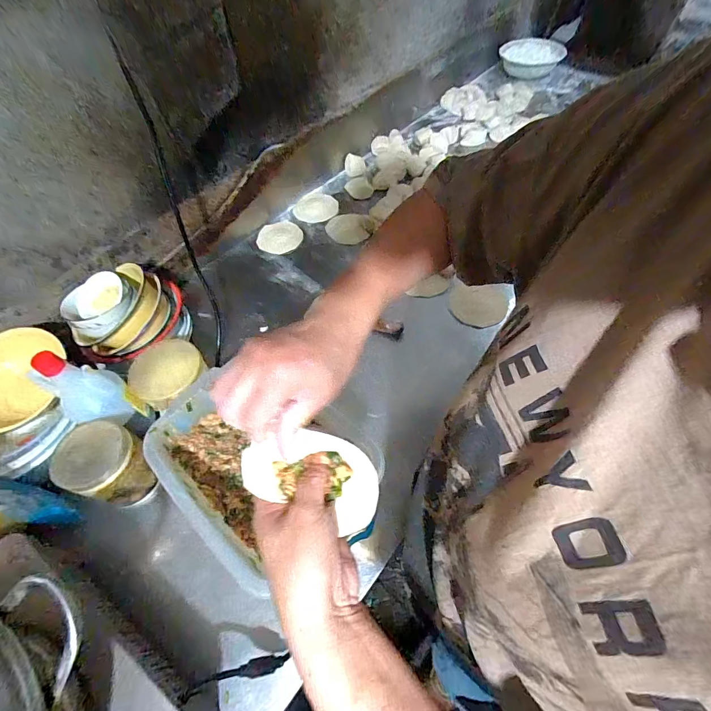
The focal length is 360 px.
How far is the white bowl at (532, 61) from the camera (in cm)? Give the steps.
Opposite edges: (501, 63), (567, 50)
Actual size ≈ 22.6 cm
Size in the image = sqrt((567 - 501)^2 + (63 - 50)^2) = 67 px
Distance from the camera = focal length * actual size / size in the image = 360 * 22.6 / 67 = 121.4 cm
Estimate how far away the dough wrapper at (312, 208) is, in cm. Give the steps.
Opposite edges: (292, 211), (338, 205)
Actual size ≈ 12.3 cm
Size in the image = sqrt((338 - 292)^2 + (211 - 205)^2) = 46 px
Distance from the camera = focal length * actual size / size in the image = 360 * 12.3 / 46 = 96.3 cm
